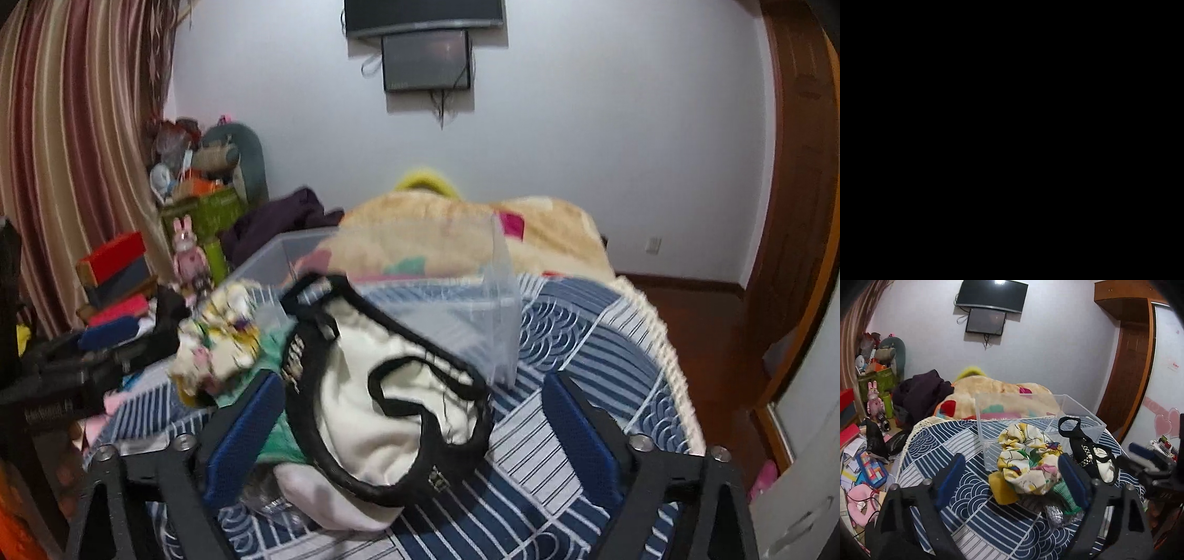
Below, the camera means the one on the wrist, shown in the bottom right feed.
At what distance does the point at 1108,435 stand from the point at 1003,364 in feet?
4.57

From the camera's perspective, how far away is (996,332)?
1179 mm

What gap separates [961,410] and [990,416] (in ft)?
1.01

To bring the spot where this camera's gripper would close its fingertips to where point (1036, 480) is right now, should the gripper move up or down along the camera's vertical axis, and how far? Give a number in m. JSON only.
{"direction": "down", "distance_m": 0.024}

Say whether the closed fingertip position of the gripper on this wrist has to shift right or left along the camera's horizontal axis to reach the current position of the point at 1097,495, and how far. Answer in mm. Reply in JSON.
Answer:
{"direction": "right", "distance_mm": 49}

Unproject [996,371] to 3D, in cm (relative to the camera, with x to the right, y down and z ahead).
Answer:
(-19.3, -56.6, 148.5)

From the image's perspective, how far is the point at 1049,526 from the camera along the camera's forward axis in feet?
0.41

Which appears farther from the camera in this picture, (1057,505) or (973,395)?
(973,395)

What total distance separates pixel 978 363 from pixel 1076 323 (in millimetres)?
1455

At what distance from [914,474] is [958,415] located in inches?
16.57

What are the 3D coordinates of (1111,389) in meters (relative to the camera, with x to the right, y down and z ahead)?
(1.719, -0.517, 1.776)

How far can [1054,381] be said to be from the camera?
5.660ft

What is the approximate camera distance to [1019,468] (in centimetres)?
12.4

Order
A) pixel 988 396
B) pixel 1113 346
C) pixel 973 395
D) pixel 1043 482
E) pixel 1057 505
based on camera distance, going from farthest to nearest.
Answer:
pixel 1113 346 → pixel 973 395 → pixel 988 396 → pixel 1057 505 → pixel 1043 482

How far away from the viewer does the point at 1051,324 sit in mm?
1287

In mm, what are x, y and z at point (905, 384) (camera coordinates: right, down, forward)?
(-651, -213, 590)

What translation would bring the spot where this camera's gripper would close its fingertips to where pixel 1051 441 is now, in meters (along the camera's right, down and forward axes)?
(0.049, -0.008, 0.030)

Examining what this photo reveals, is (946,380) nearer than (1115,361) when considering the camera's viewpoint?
Yes

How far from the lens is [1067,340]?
1435 millimetres

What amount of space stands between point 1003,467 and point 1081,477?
77mm

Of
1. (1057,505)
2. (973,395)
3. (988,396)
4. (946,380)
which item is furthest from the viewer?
(946,380)

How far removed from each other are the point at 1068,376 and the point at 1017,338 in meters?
0.90

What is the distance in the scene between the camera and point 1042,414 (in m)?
0.38

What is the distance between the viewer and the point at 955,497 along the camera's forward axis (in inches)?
6.16

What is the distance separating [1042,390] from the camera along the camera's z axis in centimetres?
89.2

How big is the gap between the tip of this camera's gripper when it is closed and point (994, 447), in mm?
50

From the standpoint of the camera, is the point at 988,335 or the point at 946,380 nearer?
the point at 988,335
